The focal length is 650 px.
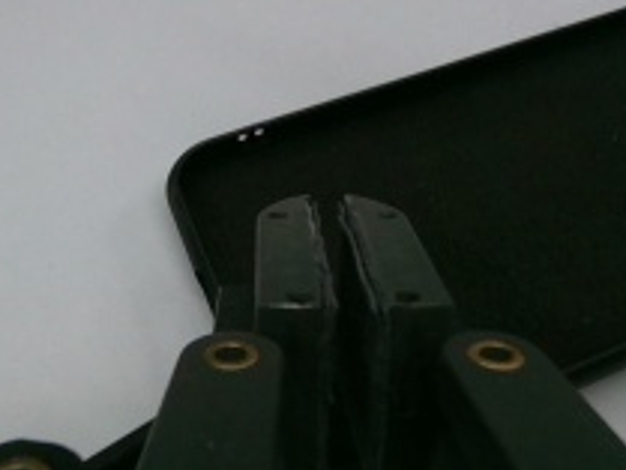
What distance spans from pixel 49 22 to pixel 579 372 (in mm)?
160

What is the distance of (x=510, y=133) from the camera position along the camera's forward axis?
0.16 m

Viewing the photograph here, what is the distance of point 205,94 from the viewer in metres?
0.17

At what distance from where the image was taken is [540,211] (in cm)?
14.7

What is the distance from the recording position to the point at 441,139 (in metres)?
0.16

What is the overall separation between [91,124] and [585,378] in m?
0.12

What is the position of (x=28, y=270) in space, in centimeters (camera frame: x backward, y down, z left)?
(-13.5, 0.8, 6.1)

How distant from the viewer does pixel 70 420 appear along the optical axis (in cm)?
11.8

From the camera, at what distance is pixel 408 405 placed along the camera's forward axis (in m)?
0.07

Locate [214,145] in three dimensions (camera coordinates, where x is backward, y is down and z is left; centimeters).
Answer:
(-14.7, -2.1, 2.3)

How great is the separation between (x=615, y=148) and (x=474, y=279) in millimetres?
56

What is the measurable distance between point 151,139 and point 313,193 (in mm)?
44

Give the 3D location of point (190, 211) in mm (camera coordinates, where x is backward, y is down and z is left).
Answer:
(-143, -5, 27)

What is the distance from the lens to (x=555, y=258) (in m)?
0.14

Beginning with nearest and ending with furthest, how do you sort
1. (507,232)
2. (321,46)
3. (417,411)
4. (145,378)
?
(417,411) < (145,378) < (507,232) < (321,46)

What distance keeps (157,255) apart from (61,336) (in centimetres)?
2.5

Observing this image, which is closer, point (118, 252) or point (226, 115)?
point (118, 252)

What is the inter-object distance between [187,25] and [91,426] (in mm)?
112

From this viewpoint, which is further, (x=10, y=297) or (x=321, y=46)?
(x=321, y=46)

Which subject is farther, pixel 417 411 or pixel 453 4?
pixel 453 4

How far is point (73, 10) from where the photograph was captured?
181 millimetres

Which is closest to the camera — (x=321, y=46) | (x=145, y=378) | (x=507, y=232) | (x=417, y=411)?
(x=417, y=411)

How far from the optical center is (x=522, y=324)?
122 millimetres
